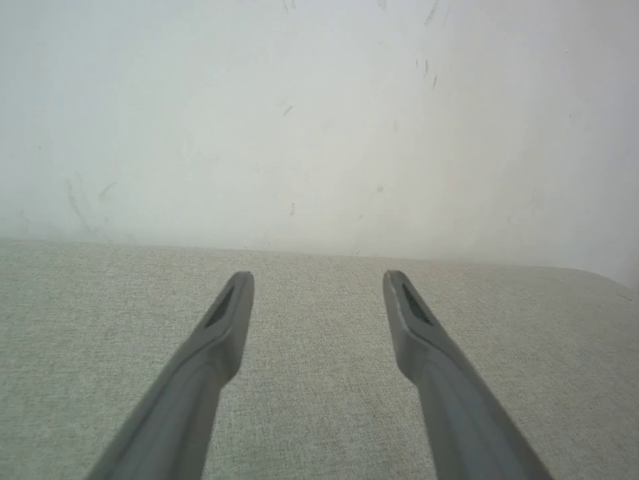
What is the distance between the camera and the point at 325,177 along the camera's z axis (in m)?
0.454

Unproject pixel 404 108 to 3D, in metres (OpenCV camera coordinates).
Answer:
(0.112, -0.173, 0.427)

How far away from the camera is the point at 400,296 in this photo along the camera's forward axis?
0.290 feet

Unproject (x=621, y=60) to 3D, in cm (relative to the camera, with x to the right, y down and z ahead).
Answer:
(46.0, -27.4, 46.1)

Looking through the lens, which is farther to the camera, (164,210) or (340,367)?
(164,210)

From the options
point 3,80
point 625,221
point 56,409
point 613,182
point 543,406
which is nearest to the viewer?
point 56,409

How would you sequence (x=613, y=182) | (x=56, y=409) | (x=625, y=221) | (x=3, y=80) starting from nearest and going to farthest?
(x=56, y=409), (x=3, y=80), (x=613, y=182), (x=625, y=221)

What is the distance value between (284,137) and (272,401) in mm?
315

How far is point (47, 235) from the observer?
1.350 ft

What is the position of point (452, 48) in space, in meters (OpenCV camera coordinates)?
(0.167, -0.239, 0.399)

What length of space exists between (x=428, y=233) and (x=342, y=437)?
16.97 inches

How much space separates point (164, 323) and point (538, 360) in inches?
10.78

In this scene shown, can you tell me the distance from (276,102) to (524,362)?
356 millimetres

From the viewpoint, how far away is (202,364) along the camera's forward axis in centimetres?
7.3

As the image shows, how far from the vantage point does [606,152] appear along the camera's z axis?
548 millimetres

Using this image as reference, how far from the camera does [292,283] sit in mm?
289

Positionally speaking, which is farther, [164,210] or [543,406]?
[164,210]

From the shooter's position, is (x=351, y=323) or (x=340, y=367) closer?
(x=340, y=367)

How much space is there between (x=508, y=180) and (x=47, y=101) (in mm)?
625

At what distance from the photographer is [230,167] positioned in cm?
41.7

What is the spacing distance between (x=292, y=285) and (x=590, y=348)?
0.870ft

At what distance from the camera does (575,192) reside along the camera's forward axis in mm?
582

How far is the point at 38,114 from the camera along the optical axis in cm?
34.2
